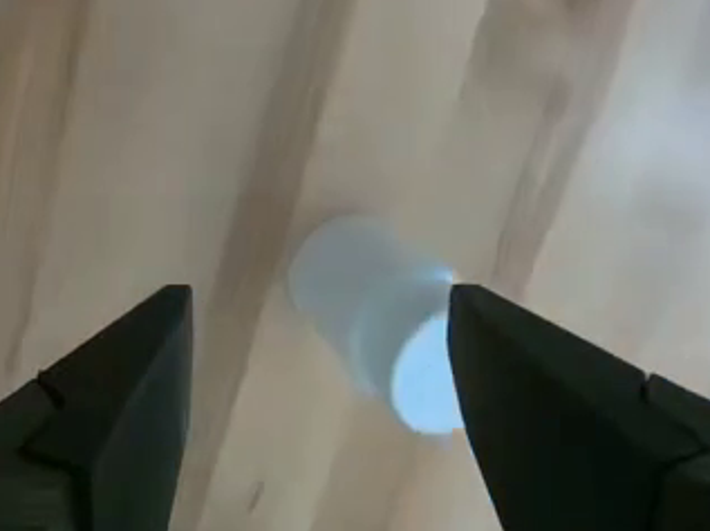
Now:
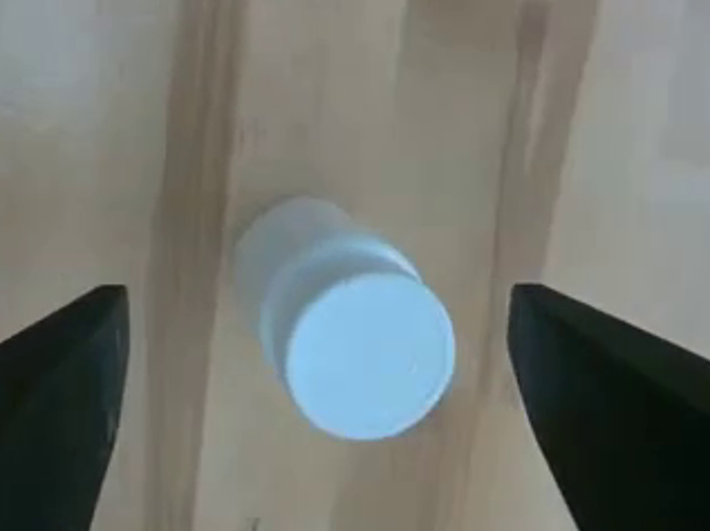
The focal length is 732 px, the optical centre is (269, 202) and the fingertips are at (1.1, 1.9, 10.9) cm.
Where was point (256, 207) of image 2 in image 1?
[318, 215]
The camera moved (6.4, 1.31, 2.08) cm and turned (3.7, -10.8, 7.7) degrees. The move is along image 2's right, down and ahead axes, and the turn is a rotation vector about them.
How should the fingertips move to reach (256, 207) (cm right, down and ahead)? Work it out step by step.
Match in image 1: (318, 215)
Lens distortion: small
Corrected for the turn = (318, 215) rotated by (-3.7, 10.8, -7.7) degrees = (465, 247)
Shift in x = 465 - 256 = 209 px
Pixels from centre = 465 - 269 = 196 px
Depth = (focal length × move right - pixels from centre × move ahead) / shift = (732 × 6.4 - 196 × 2.08) / 209 = (4684.8 - 407.68) / 209 = 4277.12 / 209 = 20.5 cm
Right of the camera = (x - centre x) × depth / focal length = (256 - 269) × 20.5 / 732 = -0.4 cm
Down from the camera = (y - centre y) × depth / focal length = (207 - 202) × 20.5 / 732 = 0.1 cm
Offset = (right, down, depth) - fingertips = (-0.4, 0.1, 20.5) - (1.1, 1.9, 10.9) = (-1.5, -1.8, 9.6) cm
Between the fingers? no
